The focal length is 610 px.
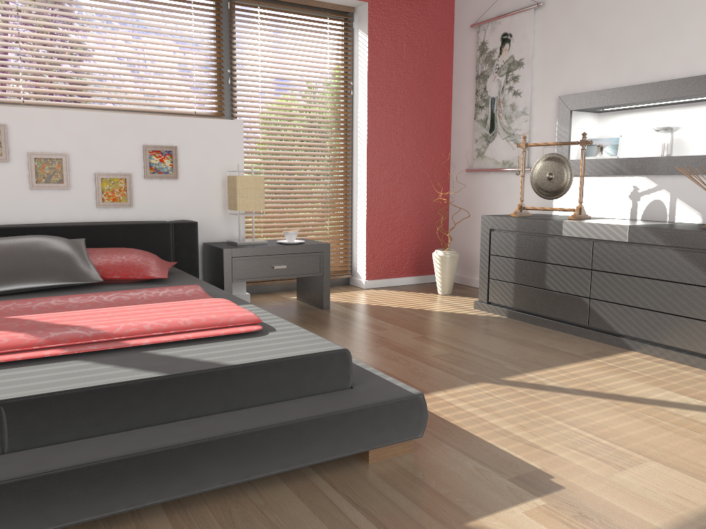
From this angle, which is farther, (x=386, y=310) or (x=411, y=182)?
(x=411, y=182)

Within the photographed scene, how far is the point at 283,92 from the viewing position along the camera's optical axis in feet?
14.3

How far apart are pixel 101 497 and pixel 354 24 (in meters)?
4.02

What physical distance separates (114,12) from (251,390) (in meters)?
3.05

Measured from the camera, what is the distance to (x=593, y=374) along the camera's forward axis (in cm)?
261

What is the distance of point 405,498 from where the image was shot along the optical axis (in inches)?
61.9

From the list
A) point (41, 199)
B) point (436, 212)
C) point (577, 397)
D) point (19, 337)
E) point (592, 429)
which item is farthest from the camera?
point (436, 212)

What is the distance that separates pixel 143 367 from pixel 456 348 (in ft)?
5.69

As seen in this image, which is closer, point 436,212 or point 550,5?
point 550,5

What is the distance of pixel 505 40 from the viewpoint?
434 cm

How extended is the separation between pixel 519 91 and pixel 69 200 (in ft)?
9.85

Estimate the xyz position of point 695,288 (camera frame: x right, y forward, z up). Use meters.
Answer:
(1.52, 2.71, -0.11)

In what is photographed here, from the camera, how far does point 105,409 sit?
1.50 meters

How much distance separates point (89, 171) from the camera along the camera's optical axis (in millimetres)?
3525

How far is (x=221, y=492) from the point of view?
1595 mm

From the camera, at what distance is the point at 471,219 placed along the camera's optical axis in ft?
15.7

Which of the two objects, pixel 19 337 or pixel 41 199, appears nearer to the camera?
pixel 19 337

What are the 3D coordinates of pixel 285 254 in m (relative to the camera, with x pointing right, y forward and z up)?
(-0.41, 3.73, 0.06)

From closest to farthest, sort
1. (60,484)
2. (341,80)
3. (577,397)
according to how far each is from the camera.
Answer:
1. (60,484)
2. (577,397)
3. (341,80)

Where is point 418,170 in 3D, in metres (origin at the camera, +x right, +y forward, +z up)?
(0.51, 4.81, 0.74)

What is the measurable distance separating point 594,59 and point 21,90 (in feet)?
11.2

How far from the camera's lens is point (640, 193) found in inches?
139

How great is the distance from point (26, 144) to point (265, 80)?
163cm
